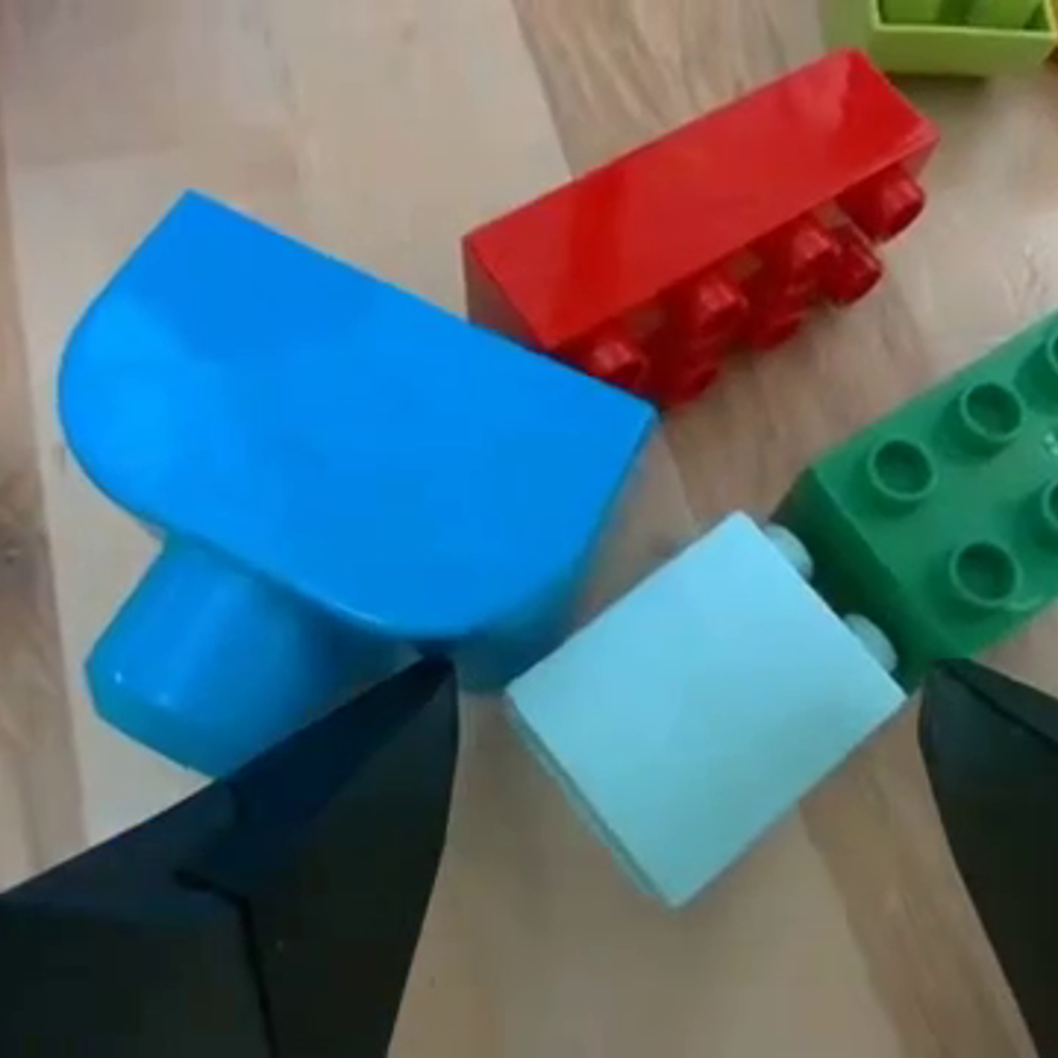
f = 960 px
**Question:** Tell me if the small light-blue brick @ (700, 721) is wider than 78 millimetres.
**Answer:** No.

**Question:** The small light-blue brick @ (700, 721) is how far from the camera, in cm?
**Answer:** Estimated at 11.1 centimetres.

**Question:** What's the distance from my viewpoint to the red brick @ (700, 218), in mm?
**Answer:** Roughly 119 millimetres.

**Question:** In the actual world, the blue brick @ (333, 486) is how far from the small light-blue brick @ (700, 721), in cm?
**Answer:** That's roughly 4.9 centimetres.

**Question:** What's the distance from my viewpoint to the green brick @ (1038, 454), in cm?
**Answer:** About 12.5 centimetres from the camera.

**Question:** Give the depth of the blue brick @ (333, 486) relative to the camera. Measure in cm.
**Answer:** It's roughly 10.0 centimetres from the lens.

